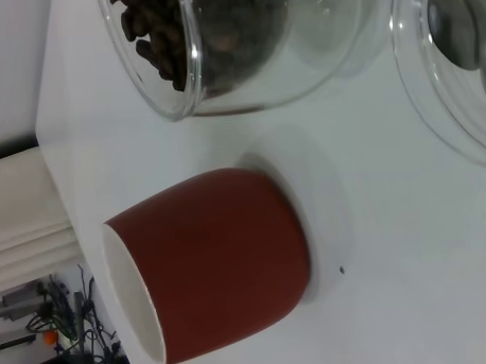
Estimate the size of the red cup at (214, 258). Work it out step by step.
Real size: about 11.4 cm
Edges: (118, 301), (298, 223)
Size in pixels = sqrt((298 - 118)^2 + (301 - 223)^2) = 196 px
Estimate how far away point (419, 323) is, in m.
0.29
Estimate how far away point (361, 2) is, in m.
0.25
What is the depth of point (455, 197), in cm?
24.3
